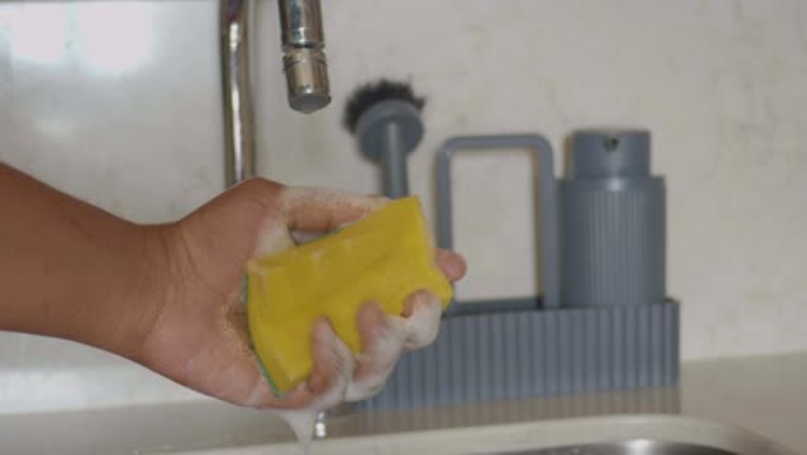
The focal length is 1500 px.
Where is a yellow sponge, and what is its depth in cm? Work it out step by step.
Location: (338, 286)
Edges: (252, 342), (426, 228)
Span in the image = sqrt((426 - 252)^2 + (342 - 228)^2) = 208 px
Actual span ≈ 9.5 cm
Distance = focal length * actual span / span in the image = 1500 * 9.5 / 208 = 68.5 cm
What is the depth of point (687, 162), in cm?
93.8
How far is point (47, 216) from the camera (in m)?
0.68
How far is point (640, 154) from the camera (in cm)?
86.4
